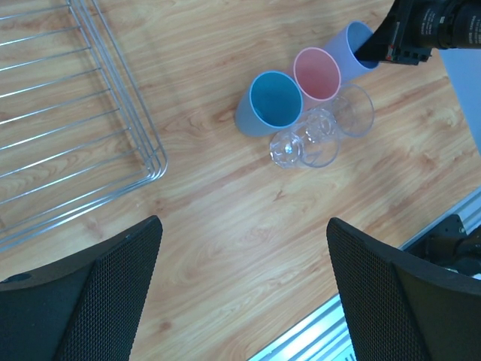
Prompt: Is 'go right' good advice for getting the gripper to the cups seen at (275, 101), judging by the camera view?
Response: yes

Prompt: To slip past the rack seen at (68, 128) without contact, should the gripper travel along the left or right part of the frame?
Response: right

